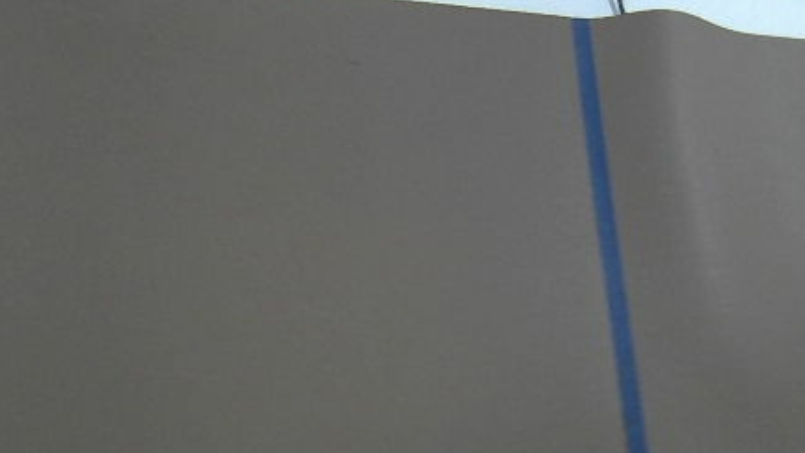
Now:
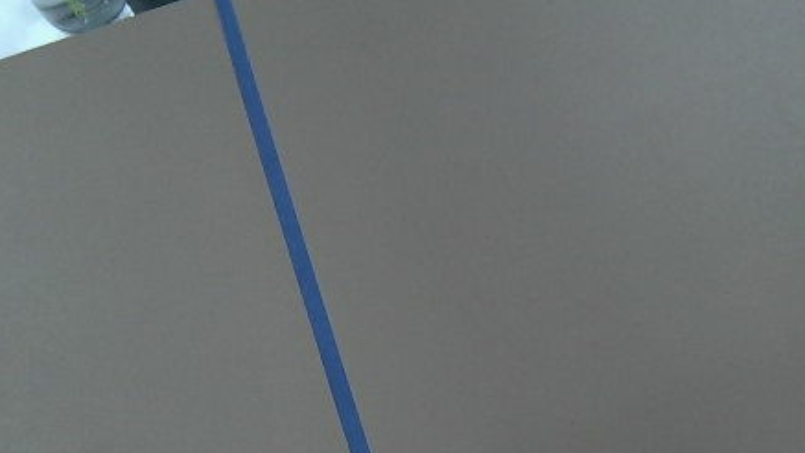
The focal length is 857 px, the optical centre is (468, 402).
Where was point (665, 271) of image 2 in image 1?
out of view
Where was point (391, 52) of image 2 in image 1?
out of view
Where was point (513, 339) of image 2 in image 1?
out of view
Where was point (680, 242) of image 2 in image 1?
[175, 440]
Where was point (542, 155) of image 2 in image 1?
[62, 279]
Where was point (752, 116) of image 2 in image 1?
[330, 323]
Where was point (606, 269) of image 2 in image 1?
[67, 443]
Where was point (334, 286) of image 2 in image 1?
out of view
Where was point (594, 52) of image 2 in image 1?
[185, 186]
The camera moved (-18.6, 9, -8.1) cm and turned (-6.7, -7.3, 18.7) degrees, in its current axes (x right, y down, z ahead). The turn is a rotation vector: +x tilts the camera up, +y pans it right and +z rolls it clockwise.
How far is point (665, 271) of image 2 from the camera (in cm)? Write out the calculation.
Same point in image 1: out of view, so can't triangulate
Estimated depth ≈ 45.4 cm
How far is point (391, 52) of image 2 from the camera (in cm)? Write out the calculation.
Same point in image 1: out of view, so can't triangulate
Estimated depth ≈ 48.9 cm
